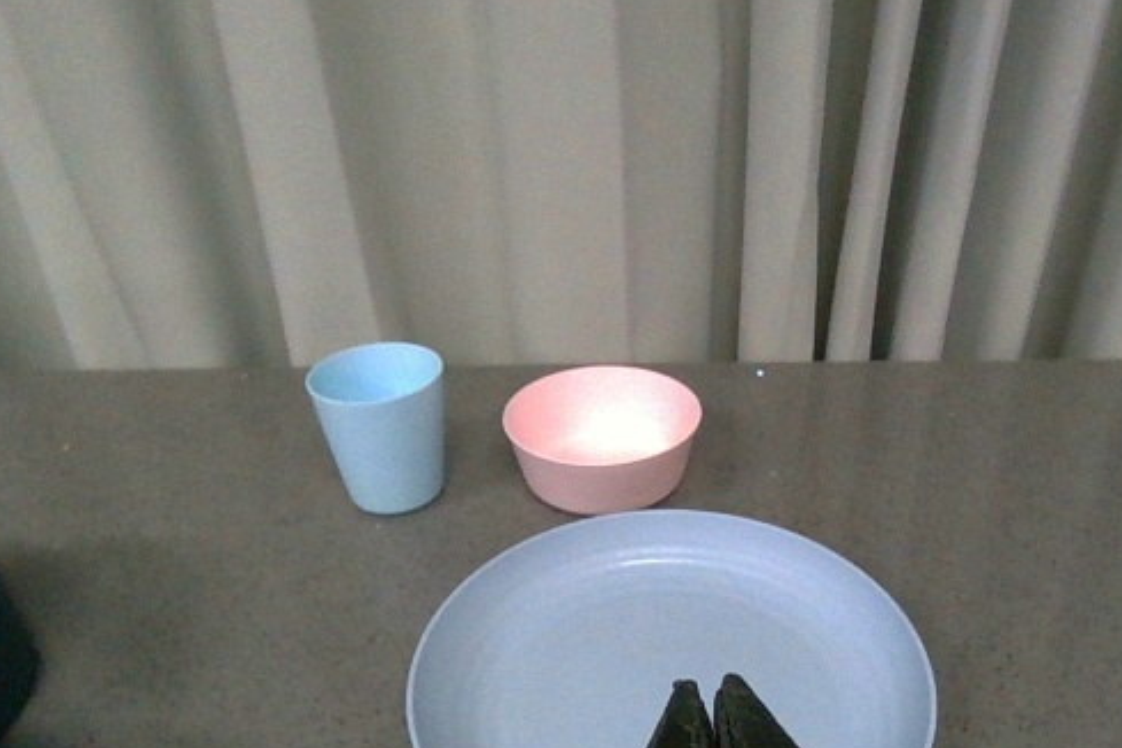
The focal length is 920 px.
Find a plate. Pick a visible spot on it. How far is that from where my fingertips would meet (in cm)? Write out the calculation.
Where the fingertips would meet: at (705, 702), depth ≈ 10.0 cm
Plate: at (549, 664), depth ≈ 43.2 cm
Forward = object depth − fingertip depth = 43.2 − 10.0 = 33.2 cm
Right of the fingertips ≈ -4.8 cm
Down from the fingertips ≈ 5.6 cm
Total distance = √(forward² + right² + down²) = √(33.2² + (-4.8)² + 5.6²) = 34.0 cm
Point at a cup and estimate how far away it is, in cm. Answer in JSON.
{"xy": [370, 434], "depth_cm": 50.4}
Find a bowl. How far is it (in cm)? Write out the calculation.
Location: (600, 434)
Opposite edges: (514, 451), (697, 425)
Size in pixels = √((697 − 514)² + (451 − 425)²) = 185 px
Real size ≈ 11.0 cm
Depth = focal length × real size ÷ size in pixels = 920 × 11.0 ÷ 185 = 54.7 cm
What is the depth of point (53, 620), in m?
0.474
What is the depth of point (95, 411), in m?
0.662
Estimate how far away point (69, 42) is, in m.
0.581
